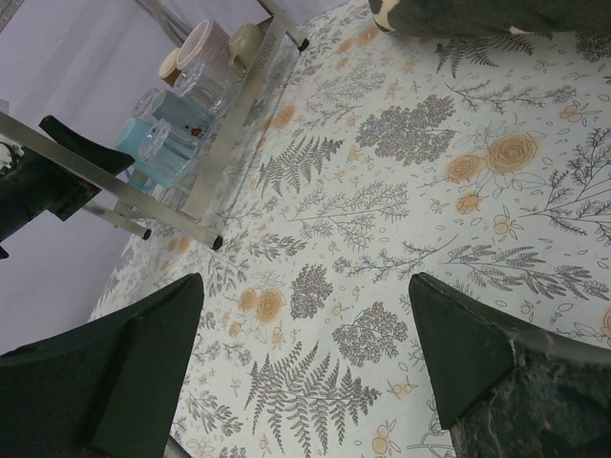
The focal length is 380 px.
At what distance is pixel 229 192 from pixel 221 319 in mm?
218

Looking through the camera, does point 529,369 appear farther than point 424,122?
No

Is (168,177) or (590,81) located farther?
(168,177)

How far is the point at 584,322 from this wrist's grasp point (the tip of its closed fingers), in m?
0.20

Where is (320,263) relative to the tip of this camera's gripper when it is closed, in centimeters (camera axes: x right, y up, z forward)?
(1.3, -1.4, 25.6)

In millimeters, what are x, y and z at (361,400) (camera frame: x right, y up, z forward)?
(43, -138, 309)

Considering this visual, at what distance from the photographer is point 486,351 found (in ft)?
0.28

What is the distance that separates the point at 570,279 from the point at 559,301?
0.69 inches

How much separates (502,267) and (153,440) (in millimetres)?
265

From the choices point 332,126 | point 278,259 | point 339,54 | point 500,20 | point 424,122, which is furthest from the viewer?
point 339,54

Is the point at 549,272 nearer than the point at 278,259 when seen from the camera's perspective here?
Yes

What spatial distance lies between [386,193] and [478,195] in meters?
0.10

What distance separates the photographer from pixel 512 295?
0.27 meters

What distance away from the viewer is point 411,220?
35.4 cm

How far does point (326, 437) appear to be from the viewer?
314 millimetres

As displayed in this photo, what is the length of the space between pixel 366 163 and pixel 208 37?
37.0 centimetres

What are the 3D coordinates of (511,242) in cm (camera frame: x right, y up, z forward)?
(15.6, -0.7, 28.6)

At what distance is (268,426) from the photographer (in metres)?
0.36

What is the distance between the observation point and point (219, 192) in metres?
0.62

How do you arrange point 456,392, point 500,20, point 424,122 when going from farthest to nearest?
point 424,122 > point 500,20 > point 456,392

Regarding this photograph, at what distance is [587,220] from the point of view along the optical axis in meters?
0.26

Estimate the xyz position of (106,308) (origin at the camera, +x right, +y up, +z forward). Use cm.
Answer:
(-39.3, -14.6, 71.9)

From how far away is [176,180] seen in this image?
59.7cm

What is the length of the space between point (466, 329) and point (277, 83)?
25.37 inches

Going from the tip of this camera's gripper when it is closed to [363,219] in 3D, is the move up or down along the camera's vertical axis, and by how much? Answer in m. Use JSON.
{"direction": "up", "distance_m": 0.033}

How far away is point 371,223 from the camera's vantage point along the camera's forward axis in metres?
0.38

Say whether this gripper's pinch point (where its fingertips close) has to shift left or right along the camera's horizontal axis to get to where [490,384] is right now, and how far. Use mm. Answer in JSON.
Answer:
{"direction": "right", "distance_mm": 42}
